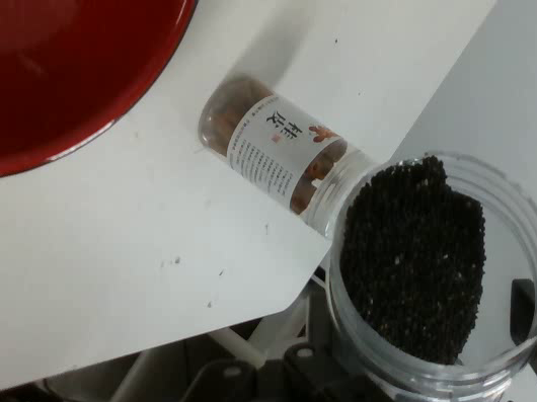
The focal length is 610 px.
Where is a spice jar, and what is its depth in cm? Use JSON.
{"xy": [296, 159], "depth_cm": 39.9}
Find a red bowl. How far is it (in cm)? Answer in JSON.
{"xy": [79, 60], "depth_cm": 25.8}
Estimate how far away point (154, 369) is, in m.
1.453
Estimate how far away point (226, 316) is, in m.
0.713
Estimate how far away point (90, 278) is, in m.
0.436
